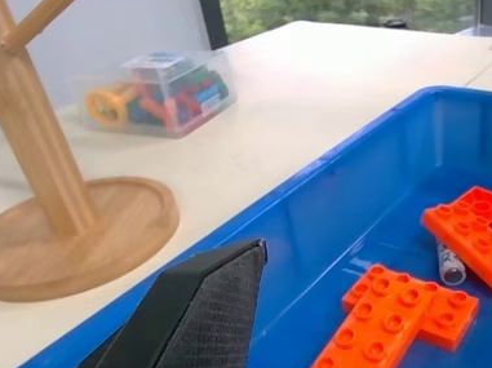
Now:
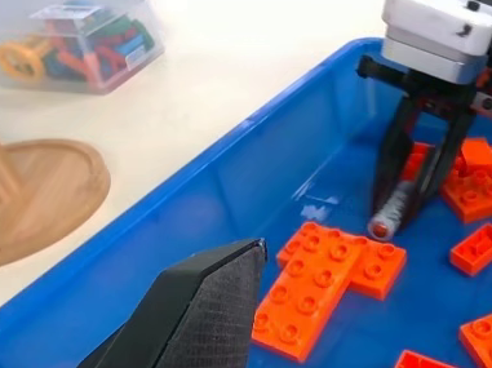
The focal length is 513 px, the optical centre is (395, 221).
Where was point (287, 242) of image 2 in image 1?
[354, 284]
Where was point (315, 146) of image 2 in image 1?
[384, 190]
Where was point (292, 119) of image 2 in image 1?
[364, 161]
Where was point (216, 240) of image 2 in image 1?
[282, 279]
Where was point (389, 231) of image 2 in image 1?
[461, 277]
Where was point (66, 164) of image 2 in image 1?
[140, 200]
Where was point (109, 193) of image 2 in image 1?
[177, 229]
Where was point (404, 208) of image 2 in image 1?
moved
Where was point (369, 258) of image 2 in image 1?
[441, 306]
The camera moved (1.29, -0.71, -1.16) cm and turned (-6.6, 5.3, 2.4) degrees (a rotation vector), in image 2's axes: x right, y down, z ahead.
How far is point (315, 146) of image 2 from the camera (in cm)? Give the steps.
Same point in image 1: (384, 190)
Lens distortion: small
With the camera's turn undone = (384, 190) rotated by (6.6, -5.3, -2.4) degrees = (333, 131)
Shift in x = 333 − 315 = 18 px
Pixels from centre = 333 − 395 = -62 px
Depth = (focal length × move right − pixels from centre × move ahead) ÷ shift = (513 × 1.29 − (-62) × (-1.16)) ÷ 18 = (661.77 − 71.92) ÷ 18 = 589.85 ÷ 18 = 32.8 cm
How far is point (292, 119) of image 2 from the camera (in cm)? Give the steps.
Same point in image 1: (364, 161)
Lens distortion: small
With the camera's turn undone = (364, 161) rotated by (6.6, -5.3, -2.4) degrees = (311, 101)
Shift in x = 311 − 292 = 19 px
Pixels from centre = 311 − 395 = -84 px
Depth = (focal length × move right − pixels from centre × move ahead) ÷ shift = (513 × 1.29 − (-84) × (-1.16)) ÷ 19 = (661.77 − 97.44) ÷ 19 = 564.33 ÷ 19 = 29.7 cm
